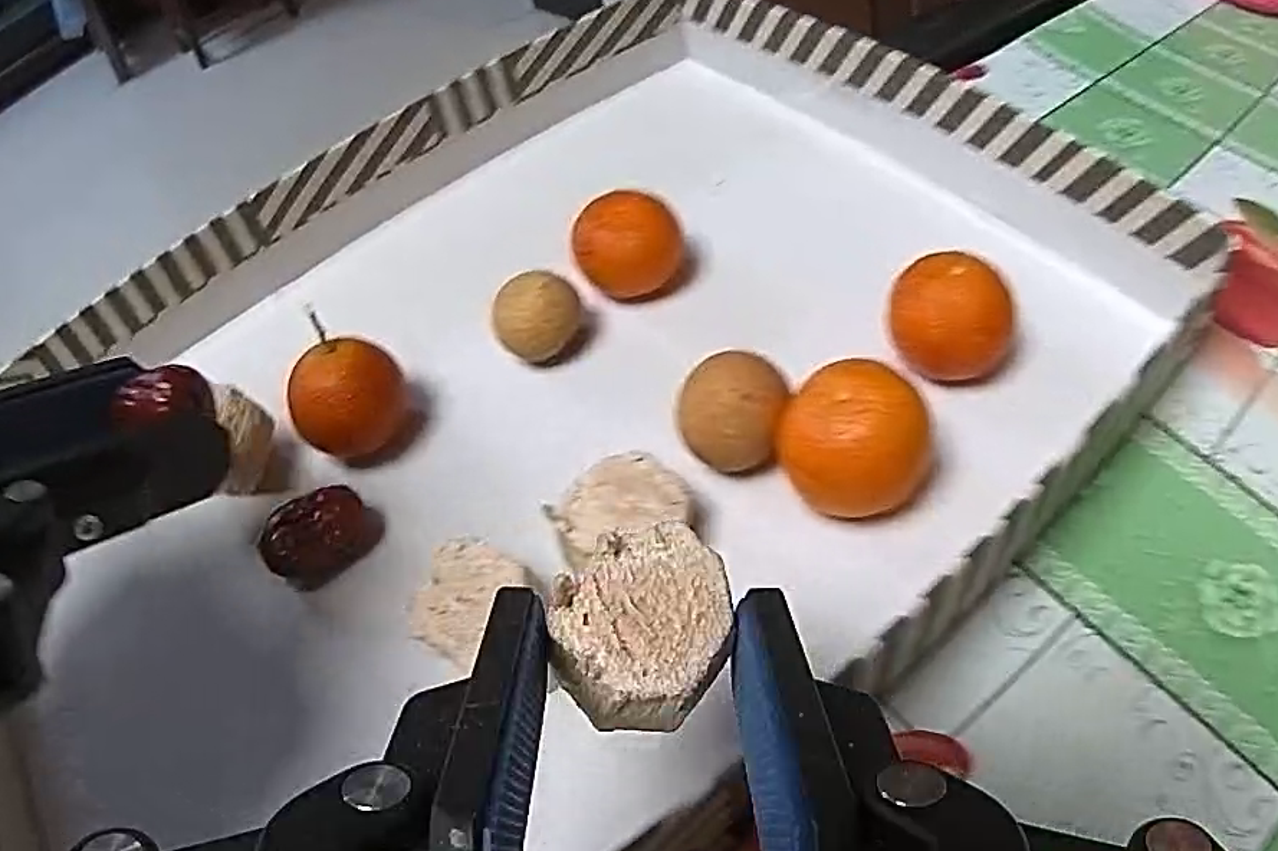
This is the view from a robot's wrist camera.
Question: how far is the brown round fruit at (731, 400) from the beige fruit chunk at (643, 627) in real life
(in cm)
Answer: 8.0

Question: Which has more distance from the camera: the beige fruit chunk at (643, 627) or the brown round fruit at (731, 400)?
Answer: brown round fruit

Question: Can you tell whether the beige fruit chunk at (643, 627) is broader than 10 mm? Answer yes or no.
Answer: yes

